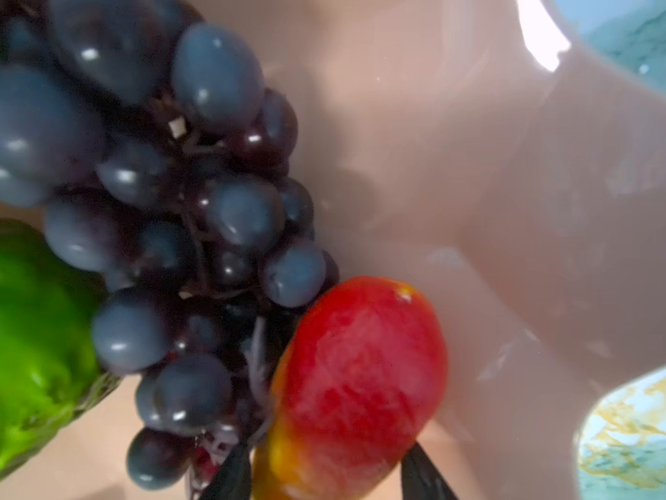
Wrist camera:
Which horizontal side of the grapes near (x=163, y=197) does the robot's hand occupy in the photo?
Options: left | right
right
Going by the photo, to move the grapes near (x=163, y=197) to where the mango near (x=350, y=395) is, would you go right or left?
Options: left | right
right
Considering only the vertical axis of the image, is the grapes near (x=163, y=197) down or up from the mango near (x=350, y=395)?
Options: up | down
up
